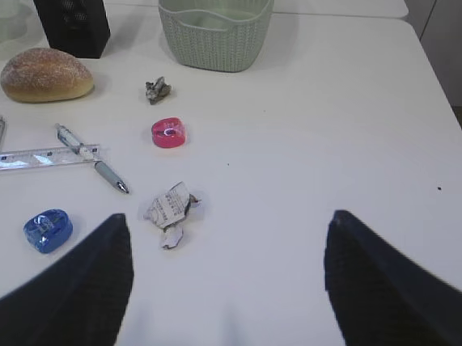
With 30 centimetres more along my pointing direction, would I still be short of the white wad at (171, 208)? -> No.
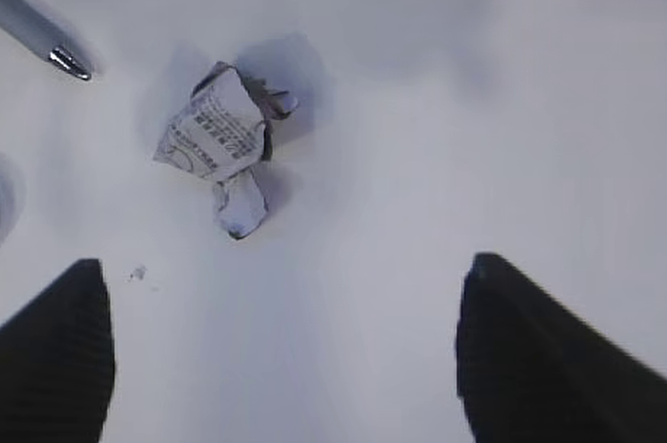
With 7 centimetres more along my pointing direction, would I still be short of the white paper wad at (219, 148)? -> Yes.
